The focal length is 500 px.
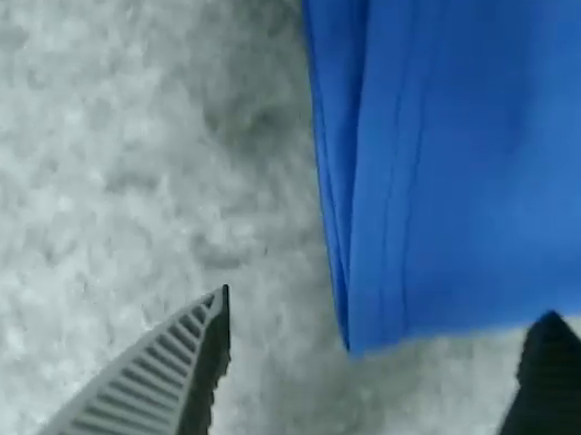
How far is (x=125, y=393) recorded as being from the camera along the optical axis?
8.9 cm

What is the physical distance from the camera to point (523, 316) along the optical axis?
7.11 inches

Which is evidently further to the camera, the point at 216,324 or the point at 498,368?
the point at 498,368

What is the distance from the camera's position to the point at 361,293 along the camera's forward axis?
0.164 m

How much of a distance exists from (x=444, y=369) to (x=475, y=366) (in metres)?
0.012

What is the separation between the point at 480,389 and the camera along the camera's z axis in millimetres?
208

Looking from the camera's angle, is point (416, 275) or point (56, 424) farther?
point (416, 275)

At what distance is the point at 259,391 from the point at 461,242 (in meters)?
0.095

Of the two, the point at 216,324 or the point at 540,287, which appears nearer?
the point at 216,324

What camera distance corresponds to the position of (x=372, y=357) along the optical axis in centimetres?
19.1

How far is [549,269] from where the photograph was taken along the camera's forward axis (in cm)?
16.7

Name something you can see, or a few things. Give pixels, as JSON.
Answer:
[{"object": "blue shirt", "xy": [474, 139]}]

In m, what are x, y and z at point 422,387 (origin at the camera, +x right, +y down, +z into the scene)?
(0.053, 0.068, 0.204)

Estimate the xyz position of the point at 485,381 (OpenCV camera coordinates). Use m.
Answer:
(0.078, 0.065, 0.206)

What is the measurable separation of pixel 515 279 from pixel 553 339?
0.067m

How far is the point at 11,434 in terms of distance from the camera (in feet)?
0.604

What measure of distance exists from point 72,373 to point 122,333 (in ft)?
0.086

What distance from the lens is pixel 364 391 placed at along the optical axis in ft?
0.662
